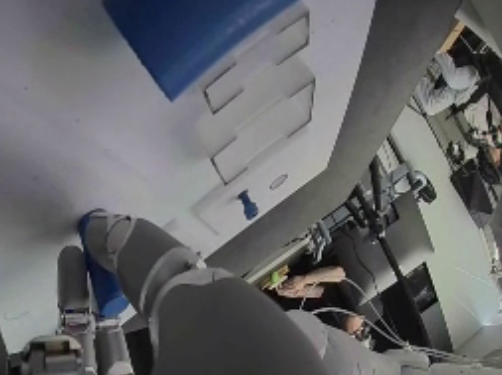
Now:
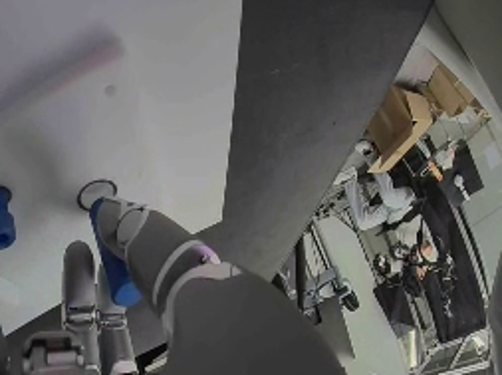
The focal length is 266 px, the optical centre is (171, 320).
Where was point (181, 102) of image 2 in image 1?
[320, 130]
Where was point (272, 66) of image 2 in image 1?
[360, 95]
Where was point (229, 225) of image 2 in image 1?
[329, 168]
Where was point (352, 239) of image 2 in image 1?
[422, 125]
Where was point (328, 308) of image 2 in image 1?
[405, 203]
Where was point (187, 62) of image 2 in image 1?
[326, 116]
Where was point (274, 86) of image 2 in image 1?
[361, 101]
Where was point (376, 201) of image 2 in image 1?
[440, 83]
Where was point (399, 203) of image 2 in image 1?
[464, 83]
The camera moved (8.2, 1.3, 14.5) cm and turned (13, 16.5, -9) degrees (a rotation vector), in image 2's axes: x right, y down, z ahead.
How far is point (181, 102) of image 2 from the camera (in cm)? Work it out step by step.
In image 1: (320, 130)
Lens distortion: too large to triangulate
Depth ~ 11.0 cm
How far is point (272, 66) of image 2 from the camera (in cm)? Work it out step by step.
In image 1: (360, 95)
Lens distortion: too large to triangulate
Depth ~ 11.1 cm
